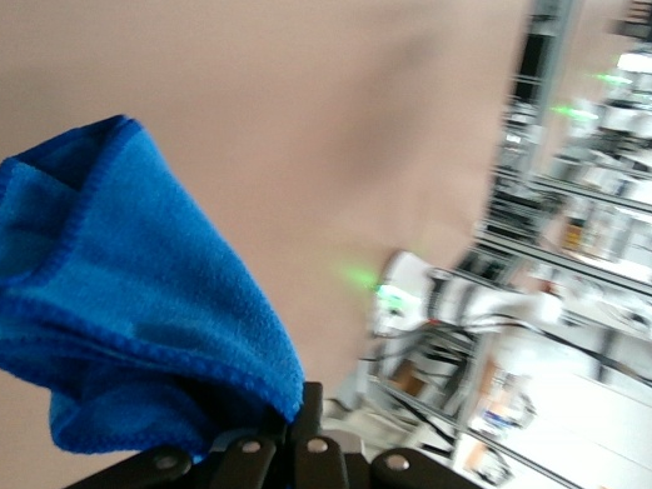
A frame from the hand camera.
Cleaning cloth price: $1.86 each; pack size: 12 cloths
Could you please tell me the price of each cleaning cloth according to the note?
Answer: Each cleaning cloth costs $1.86.
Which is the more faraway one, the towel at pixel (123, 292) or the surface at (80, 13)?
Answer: the surface at (80, 13)
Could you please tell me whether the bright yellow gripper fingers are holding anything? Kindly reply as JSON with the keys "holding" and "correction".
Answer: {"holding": "a cloth", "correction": "The gripper fingers are black, not bright yellow."}
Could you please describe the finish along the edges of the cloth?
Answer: The cloth's edges have a stitched border.
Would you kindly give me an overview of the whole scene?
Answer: A gripper at the bottom of the view is holding a folded blue cloth in front of a plain, pinkish-beige surface. On the right, a blurry, cluttered workspace shows metal rails, cables, white equipment and a few glowing green lights.
